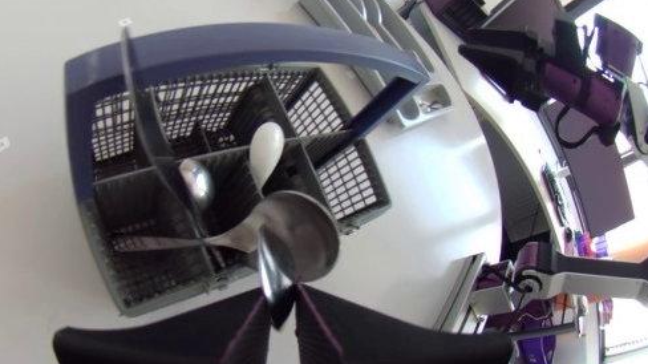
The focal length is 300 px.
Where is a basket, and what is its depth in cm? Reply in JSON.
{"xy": [156, 280], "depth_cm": 24.1}
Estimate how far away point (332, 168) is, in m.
0.287
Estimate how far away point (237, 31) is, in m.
0.093
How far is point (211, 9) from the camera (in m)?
0.394
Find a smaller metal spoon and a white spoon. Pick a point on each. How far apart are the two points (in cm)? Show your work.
Smaller metal spoon: pixel (195, 182), depth ≈ 17.8 cm
White spoon: pixel (266, 144), depth ≈ 19.2 cm
Difference in the image plane ≈ 5.0 cm
Depth difference = 19.2 - 17.8 = 1.4 cm
Distance = √(difference in the image plane² + depth difference²) = √(5.0² + 1.4²) = 5.2 cm
